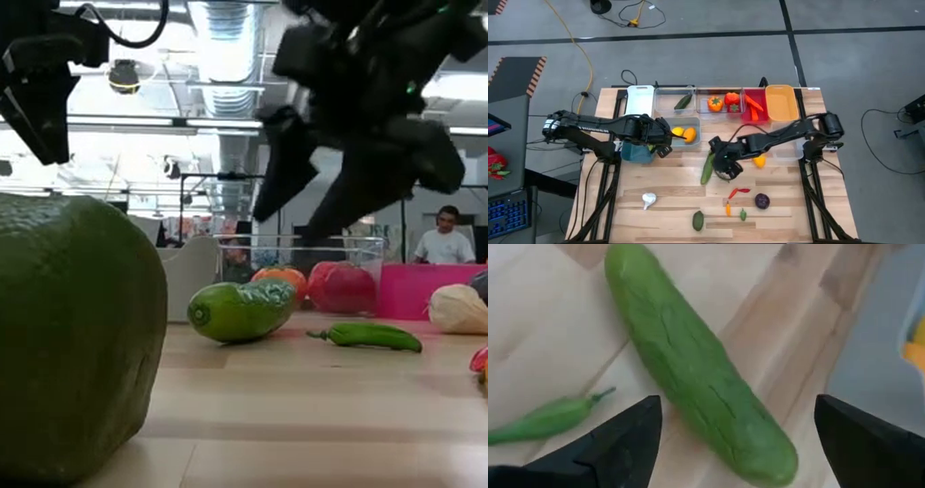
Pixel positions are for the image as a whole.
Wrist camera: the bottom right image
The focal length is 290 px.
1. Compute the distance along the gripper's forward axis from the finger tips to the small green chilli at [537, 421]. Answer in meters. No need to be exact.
Along the tool axis, the small green chilli at [537, 421] sits beyond the tool tip by 0.03 meters.
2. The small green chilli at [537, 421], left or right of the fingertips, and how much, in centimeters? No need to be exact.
The off-center distance of the small green chilli at [537, 421] from the gripper centerline is 10 centimeters left.
